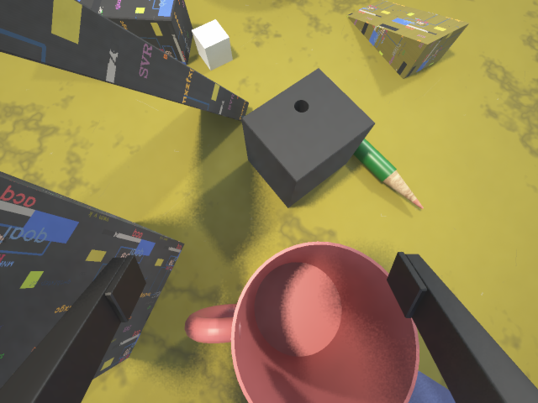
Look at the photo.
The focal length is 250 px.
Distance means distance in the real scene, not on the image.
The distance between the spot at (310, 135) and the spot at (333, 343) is 13.7cm.
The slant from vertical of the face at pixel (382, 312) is 2 degrees.
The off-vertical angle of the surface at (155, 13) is 90 degrees.
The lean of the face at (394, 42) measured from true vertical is 0 degrees.
